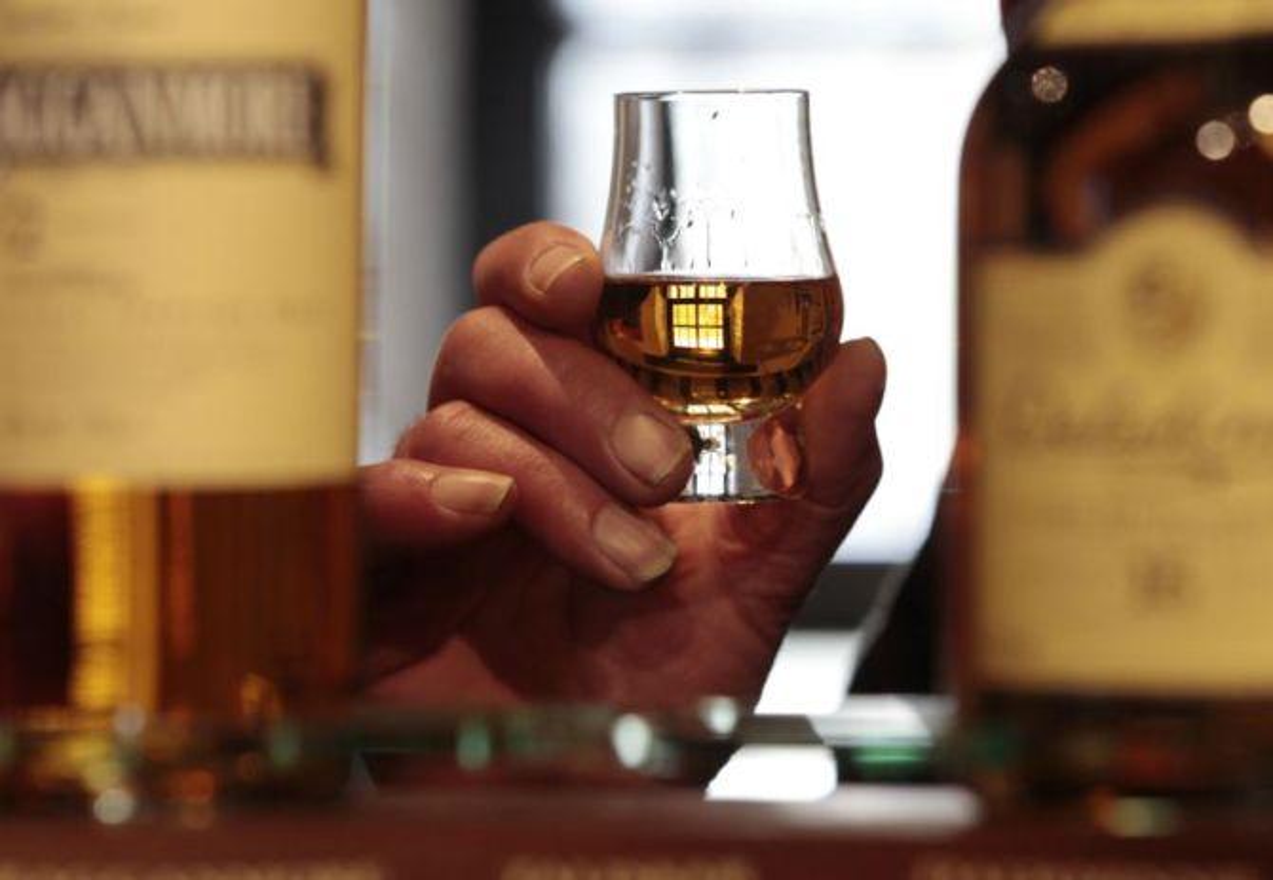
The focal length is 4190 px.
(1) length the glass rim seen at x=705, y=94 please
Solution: approximately 42mm
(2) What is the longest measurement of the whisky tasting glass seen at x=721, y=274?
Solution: approximately 88mm
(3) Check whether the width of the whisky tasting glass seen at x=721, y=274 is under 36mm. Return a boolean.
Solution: false
